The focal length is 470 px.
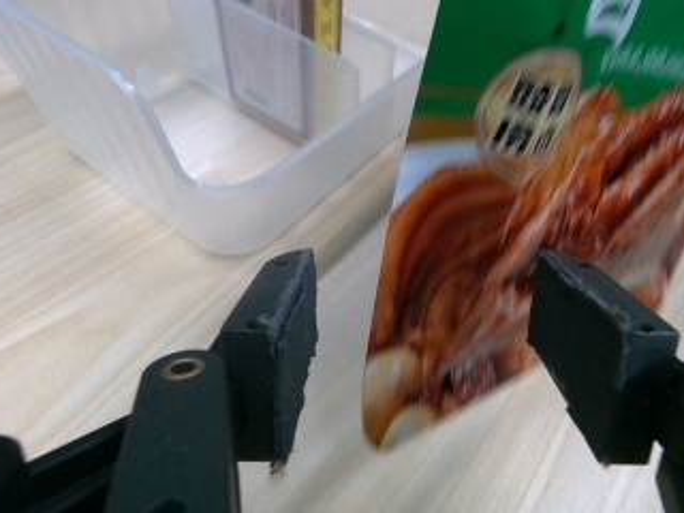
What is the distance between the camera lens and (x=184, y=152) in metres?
0.251

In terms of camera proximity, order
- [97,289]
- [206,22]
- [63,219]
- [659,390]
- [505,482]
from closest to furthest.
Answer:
[659,390]
[505,482]
[97,289]
[63,219]
[206,22]

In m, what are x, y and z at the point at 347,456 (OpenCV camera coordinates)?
(0.002, 0.071, 0.164)

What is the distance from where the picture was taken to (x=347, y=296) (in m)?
0.203

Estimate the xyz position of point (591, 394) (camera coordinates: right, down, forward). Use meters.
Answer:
(0.043, 0.024, 0.076)

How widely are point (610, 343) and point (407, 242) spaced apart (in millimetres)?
49

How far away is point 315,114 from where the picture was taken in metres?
0.230

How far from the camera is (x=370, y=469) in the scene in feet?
0.530

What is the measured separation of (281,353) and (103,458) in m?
0.027

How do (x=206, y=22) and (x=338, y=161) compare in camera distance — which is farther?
(x=206, y=22)

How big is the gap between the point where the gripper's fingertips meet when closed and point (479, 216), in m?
0.022

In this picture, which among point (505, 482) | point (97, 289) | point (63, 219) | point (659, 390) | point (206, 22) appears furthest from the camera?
point (206, 22)

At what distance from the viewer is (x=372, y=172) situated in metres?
0.250

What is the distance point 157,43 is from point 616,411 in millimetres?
284

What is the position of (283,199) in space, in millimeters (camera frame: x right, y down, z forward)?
(-23, -23, 191)

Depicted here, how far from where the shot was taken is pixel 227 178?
240 mm

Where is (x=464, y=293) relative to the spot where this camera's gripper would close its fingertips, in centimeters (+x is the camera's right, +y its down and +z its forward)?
(1.2, 0.2, 0.7)

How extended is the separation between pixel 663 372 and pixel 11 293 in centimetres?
22.3

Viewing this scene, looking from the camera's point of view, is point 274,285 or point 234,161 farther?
point 234,161

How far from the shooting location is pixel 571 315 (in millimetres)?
82

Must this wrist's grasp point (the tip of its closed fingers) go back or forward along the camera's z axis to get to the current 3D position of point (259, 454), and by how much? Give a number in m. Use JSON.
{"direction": "back", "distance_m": 0.035}

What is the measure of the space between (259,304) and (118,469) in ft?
0.107

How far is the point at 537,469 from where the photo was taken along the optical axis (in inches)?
6.39

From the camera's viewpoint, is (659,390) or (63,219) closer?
(659,390)

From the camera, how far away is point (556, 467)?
163mm

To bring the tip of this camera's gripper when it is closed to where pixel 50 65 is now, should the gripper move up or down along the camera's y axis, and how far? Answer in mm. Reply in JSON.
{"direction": "up", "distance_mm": 71}

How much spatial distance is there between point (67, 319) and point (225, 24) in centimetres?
15.2
